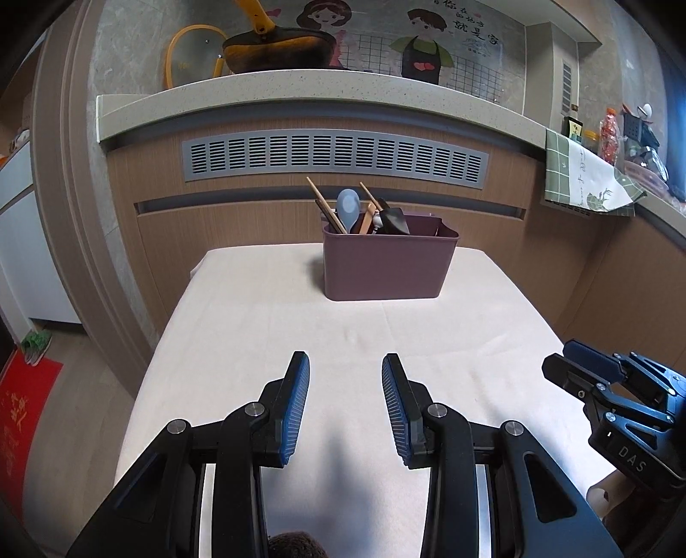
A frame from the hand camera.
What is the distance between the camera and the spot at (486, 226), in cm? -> 51.7 centimetres
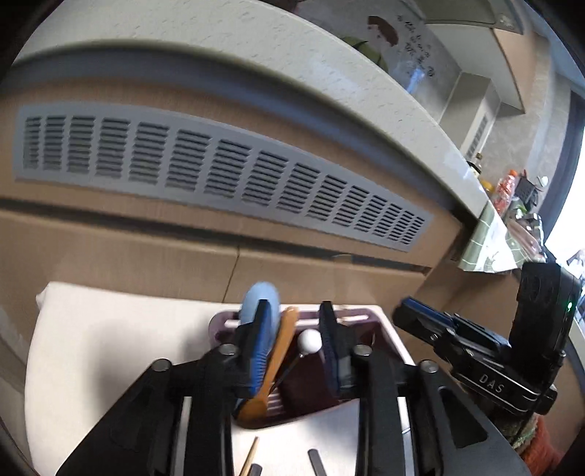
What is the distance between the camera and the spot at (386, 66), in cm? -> 60.5 centimetres
